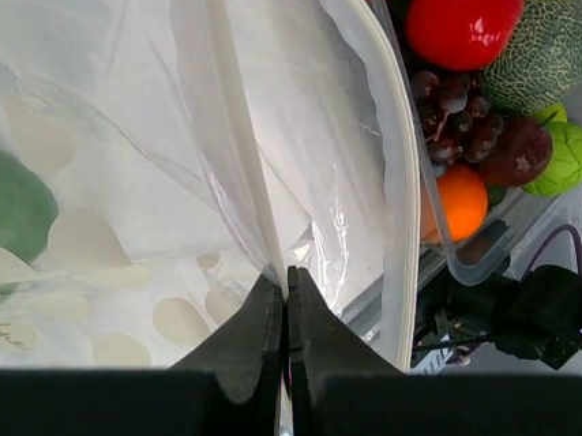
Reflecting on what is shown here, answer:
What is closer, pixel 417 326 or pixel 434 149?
pixel 434 149

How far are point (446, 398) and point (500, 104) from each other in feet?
1.494

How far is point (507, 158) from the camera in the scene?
0.431 m

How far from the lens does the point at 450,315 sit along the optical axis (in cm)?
57.1

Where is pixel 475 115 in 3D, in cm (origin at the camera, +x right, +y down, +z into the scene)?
(13.4, -7.5, 38.5)

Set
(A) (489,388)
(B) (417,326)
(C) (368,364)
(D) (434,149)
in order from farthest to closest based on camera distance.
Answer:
(B) (417,326) > (D) (434,149) > (C) (368,364) > (A) (489,388)

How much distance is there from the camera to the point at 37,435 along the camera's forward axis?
0.032m

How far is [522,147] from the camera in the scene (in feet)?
1.397

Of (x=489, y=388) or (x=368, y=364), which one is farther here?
(x=368, y=364)

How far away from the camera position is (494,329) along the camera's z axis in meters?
0.519

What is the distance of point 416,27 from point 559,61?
12.8 cm

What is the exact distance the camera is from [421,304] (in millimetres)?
548

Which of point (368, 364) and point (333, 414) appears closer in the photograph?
point (333, 414)

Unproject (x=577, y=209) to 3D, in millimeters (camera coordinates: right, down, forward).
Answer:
(409, -13, 750)

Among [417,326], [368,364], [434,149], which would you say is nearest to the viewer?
[368,364]

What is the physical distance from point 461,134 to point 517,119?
0.255 feet

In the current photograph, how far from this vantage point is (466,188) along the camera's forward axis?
447mm

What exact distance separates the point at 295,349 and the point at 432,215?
340mm

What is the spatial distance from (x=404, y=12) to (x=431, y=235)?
0.571 ft

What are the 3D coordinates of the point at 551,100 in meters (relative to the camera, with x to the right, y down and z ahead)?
(0.215, -0.098, 0.433)

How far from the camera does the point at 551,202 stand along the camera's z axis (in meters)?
0.548

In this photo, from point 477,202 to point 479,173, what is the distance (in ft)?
0.085

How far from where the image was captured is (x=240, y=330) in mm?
96
